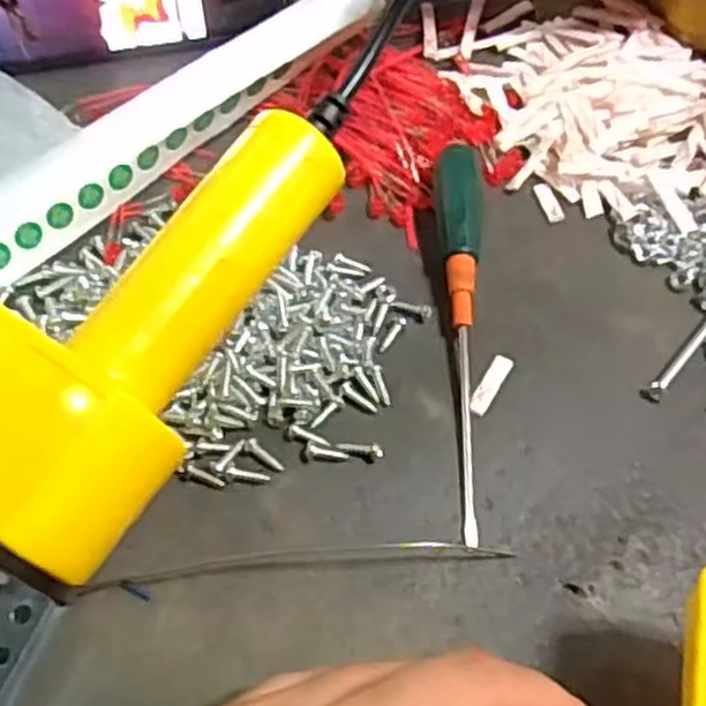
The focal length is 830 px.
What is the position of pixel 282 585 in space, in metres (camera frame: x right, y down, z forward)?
(-0.021, 0.069, 0.241)

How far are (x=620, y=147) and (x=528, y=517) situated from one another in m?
0.161

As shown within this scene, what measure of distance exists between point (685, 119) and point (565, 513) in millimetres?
178

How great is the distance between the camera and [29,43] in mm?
345

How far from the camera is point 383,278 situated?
0.296 metres

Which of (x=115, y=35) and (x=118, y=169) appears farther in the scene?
(x=115, y=35)

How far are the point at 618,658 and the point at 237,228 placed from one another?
16.2 cm

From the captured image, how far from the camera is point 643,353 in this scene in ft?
0.935

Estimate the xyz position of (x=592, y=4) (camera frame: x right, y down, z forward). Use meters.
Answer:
(0.107, -0.155, 0.382)

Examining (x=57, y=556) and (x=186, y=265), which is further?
(x=186, y=265)

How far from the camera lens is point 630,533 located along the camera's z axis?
0.248 m

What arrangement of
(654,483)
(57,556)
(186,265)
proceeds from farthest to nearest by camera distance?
(654,483)
(186,265)
(57,556)

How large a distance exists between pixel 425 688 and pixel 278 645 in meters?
0.079

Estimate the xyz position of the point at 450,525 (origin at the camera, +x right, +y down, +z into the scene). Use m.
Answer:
(0.030, 0.053, 0.250)

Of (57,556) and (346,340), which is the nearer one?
(57,556)

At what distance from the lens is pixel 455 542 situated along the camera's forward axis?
248 mm

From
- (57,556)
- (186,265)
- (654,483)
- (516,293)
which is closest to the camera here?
(57,556)

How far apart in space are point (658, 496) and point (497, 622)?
66mm

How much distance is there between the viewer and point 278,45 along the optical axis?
33.3 centimetres

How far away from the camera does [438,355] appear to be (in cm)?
28.2

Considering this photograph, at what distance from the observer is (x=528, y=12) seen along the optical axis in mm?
382

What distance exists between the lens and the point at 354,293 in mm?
290
